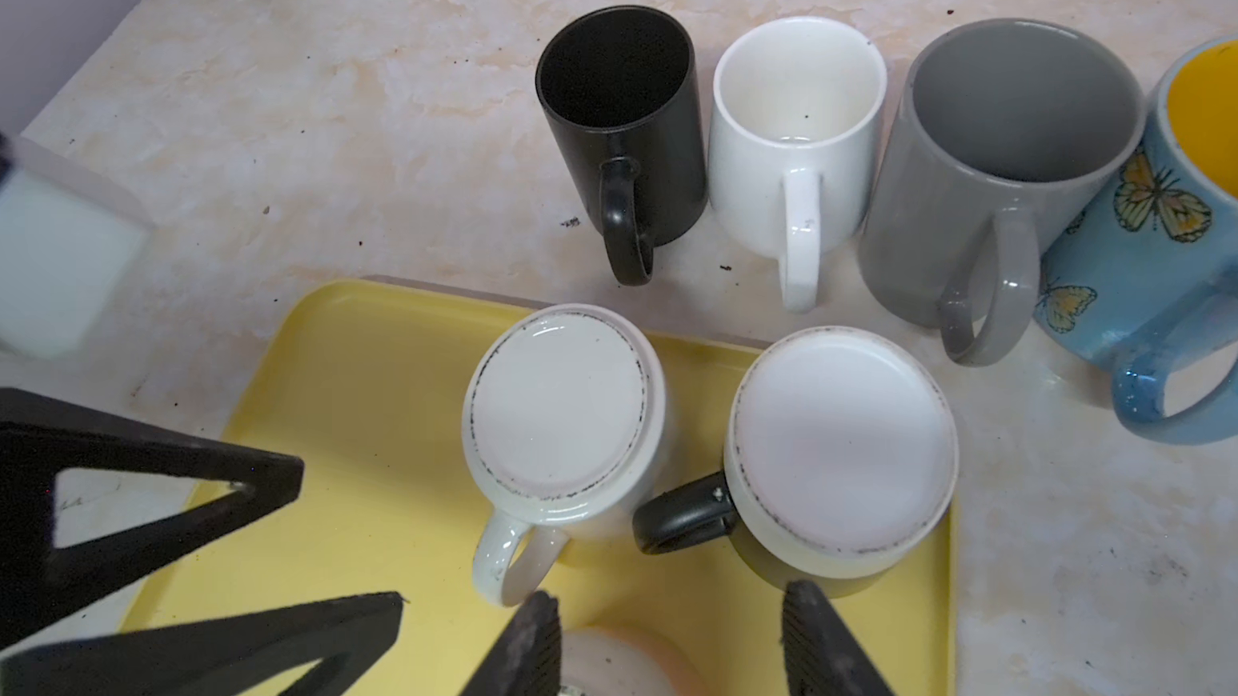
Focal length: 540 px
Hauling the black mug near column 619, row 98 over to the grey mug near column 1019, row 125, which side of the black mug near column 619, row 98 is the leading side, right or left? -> right
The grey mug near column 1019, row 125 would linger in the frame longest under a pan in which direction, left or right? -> right
